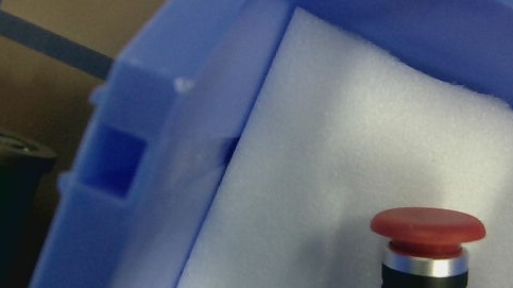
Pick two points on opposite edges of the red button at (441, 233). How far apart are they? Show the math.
Actual size ≈ 3.8 cm
Endpoints: (370, 228), (483, 237)
Size in the image = √((483 − 370)² + (237 − 228)²) = 113 px
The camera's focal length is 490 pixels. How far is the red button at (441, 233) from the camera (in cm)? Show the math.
Depth = focal length × actual size / size in the image = 490 × 3.8 / 113 = 16.5 cm
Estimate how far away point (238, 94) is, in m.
0.152
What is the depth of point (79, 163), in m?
0.079
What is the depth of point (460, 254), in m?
0.165
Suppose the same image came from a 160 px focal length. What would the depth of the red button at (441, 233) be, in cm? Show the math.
Depth = focal length × actual size / size in the image = 160 × 3.8 / 113 = 5.4 cm
